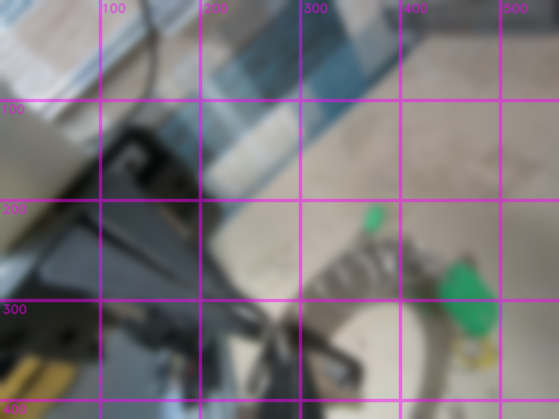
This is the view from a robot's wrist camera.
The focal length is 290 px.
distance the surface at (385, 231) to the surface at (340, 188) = 140 millimetres.
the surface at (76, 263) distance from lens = 107 millimetres.
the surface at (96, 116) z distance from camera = 589 millimetres.
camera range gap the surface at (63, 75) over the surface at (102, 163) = 413 millimetres.
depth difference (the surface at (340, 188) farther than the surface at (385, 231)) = 116 millimetres.
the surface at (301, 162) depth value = 668 millimetres.
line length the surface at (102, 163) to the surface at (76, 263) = 49 millimetres.
